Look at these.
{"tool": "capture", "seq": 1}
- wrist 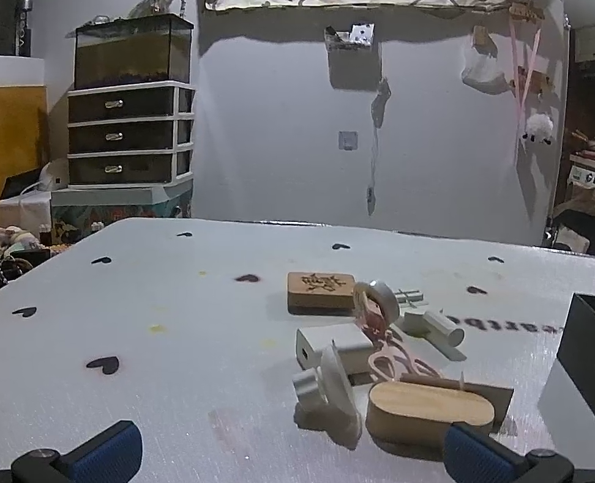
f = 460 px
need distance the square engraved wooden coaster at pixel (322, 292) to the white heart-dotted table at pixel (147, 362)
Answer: 19.2 cm.
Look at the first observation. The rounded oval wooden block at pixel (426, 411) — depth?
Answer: 27.0 cm.
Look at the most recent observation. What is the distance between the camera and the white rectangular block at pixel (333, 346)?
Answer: 30.2 cm.
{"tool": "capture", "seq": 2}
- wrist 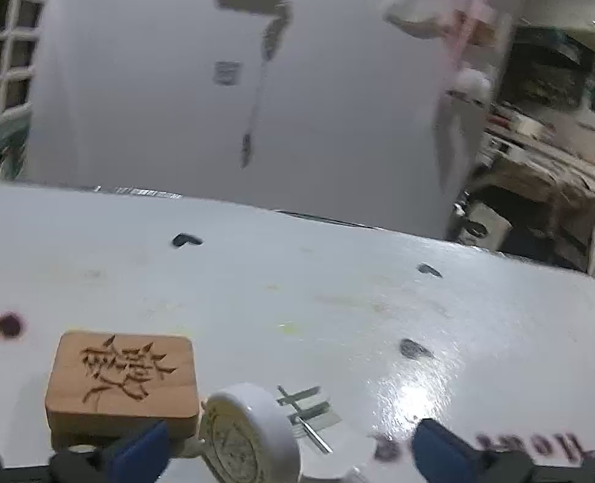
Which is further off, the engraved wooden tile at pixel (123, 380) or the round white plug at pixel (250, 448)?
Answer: The engraved wooden tile.
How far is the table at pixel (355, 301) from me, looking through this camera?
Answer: 38.1 cm.
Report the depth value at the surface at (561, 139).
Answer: 273.9 cm.
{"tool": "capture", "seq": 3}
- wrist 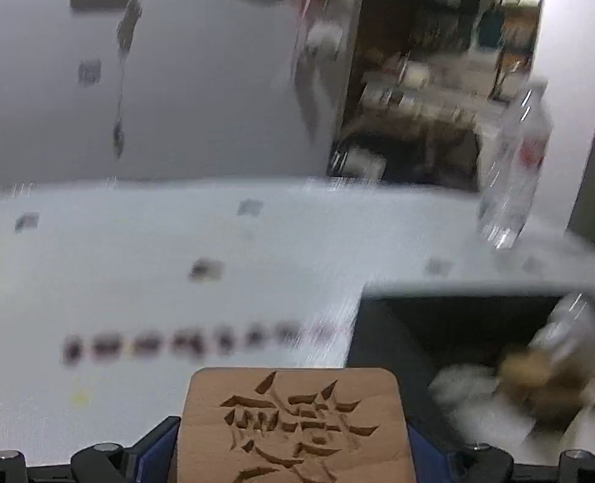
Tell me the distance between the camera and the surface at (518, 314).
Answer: 27.5 cm.
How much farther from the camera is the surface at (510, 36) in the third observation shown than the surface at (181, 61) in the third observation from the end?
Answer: 72.3 cm.
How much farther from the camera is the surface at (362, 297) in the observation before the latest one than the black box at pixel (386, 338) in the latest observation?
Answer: 18.6 cm.
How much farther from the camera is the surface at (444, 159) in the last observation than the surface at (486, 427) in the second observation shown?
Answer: 102.4 cm.
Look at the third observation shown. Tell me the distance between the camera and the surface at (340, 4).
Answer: 110.3 cm.
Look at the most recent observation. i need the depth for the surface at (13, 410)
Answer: 20.3 cm.
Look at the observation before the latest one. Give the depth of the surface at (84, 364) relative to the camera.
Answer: 20.8 cm.
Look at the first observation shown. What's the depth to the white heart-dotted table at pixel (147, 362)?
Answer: 35.8 cm.
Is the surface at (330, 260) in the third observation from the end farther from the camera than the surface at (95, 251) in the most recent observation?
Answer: Yes.
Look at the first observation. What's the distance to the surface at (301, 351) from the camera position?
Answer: 36.5 cm.
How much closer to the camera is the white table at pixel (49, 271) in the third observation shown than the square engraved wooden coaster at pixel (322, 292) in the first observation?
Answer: 12.1 cm.
